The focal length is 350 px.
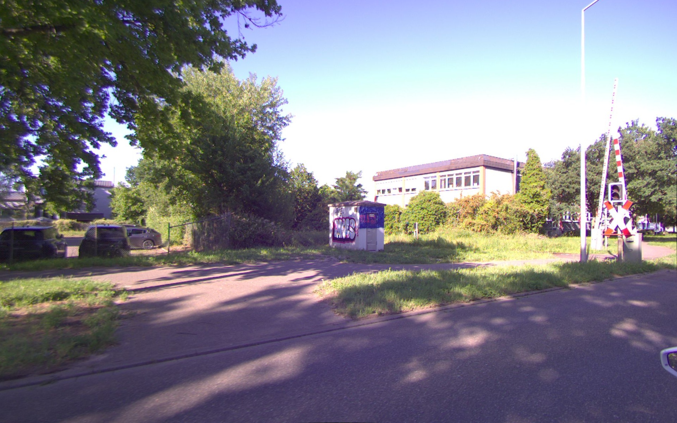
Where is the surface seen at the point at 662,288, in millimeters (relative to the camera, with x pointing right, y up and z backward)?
(7174, -1607, -7753)

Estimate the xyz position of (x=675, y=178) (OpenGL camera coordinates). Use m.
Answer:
(23.96, 2.44, -24.91)

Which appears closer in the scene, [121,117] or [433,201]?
[121,117]

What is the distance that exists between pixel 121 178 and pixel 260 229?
1775 inches

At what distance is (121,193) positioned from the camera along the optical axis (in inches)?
1976

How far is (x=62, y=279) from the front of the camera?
7.34 meters

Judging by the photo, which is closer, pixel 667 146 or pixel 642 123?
pixel 667 146

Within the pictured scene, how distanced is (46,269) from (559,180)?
1483 inches

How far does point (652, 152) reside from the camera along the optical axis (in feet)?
104

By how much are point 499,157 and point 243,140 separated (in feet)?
102

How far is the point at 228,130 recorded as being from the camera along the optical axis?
19.2m

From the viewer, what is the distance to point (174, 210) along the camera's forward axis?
3246 centimetres

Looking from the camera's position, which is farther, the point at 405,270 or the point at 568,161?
the point at 568,161

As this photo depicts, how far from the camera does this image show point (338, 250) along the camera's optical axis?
51.2 feet

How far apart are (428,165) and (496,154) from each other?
311 inches

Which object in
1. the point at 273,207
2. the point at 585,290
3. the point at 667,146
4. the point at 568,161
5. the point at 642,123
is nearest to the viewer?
the point at 585,290

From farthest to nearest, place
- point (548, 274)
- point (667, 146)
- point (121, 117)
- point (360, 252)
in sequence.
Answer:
point (667, 146), point (360, 252), point (548, 274), point (121, 117)

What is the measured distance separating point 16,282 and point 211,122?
16.6ft

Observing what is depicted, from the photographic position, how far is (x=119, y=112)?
8.39 meters

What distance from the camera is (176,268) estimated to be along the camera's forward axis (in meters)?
9.62

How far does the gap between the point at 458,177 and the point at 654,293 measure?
4148 cm

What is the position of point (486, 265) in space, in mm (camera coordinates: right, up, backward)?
(4310, -1458, -10298)

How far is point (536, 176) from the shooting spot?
30.9 meters
